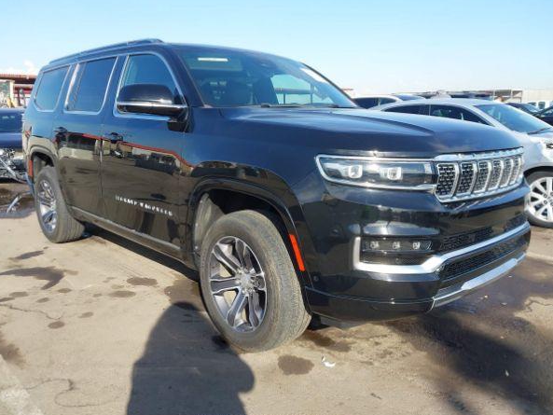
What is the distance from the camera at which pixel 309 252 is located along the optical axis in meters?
2.49

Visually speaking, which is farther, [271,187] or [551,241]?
[551,241]

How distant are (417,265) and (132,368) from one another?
5.81 feet

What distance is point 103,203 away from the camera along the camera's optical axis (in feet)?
13.7

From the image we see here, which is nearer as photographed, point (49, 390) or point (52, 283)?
point (49, 390)

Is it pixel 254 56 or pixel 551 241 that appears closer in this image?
pixel 254 56

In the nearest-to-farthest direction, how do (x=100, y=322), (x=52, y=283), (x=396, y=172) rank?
1. (x=396, y=172)
2. (x=100, y=322)
3. (x=52, y=283)

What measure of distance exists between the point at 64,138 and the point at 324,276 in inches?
131

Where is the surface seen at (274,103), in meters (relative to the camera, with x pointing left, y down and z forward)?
(0.01, -0.79, 3.62)

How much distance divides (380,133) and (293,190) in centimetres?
54

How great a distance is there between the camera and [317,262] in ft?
8.06

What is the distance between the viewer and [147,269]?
4580 millimetres

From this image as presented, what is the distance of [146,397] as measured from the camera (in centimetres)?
257

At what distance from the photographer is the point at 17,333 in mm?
3298

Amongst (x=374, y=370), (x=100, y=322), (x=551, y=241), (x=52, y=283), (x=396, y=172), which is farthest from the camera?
(x=551, y=241)

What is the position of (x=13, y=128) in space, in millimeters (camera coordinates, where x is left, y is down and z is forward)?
(5846, -1763, 10540)

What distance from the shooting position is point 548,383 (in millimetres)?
2714

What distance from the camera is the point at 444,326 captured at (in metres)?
3.41

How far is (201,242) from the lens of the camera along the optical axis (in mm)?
3286

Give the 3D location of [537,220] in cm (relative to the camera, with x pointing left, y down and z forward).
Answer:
(-346, 17, 629)

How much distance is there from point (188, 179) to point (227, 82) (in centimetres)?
87

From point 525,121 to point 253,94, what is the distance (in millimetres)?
5141

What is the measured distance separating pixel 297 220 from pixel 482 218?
3.45 ft
